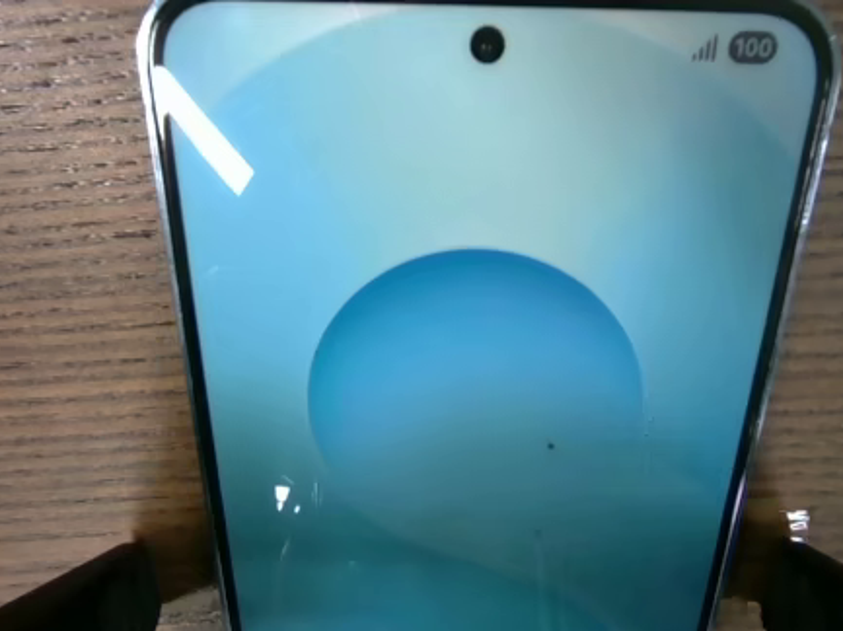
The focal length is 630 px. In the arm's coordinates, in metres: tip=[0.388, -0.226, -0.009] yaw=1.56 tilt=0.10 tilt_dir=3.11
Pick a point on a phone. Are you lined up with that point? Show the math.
Phone: at (477, 371)
Spot straight below the gripper: (462, 575)
Offset right in the image ≈ 0.002 m
Offset up in the image ≈ 0.035 m
Image right, in the arm's axes = (cos(yaw), sin(yaw)) = (cos(1.56), sin(1.56)) = (0.011, 1.000)
Image up, in the arm's axes = (-sin(yaw), cos(yaw)) = (-1.000, 0.011)
Move = offset right × image right + offset up × image up = 0.002 × (0.011, 1.000) + 0.035 × (-1.000, 0.011) = (-0.035, 0.002) m
Goal = tip + move = (0.388, -0.226) + (-0.035, 0.002) = (0.353, -0.224) m
Length of the move = √((-0.035)² + 0.002²) = 0.035 m
Lined up (within 0.02 m)? 0.035 ≥ 0.02, so no
